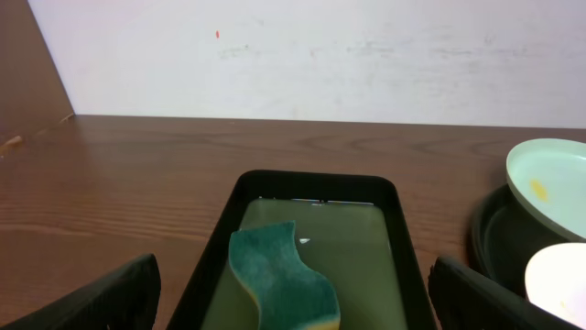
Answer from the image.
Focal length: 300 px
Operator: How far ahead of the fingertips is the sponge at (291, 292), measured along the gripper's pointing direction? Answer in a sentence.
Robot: The approach-axis offset between the TCP and the sponge at (291, 292) is 9.9 centimeters.
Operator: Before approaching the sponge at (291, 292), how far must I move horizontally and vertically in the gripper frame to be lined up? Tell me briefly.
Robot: Shift 0.2 centimeters left and 12.6 centimeters down.
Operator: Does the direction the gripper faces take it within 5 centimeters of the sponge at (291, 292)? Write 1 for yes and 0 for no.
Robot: 0
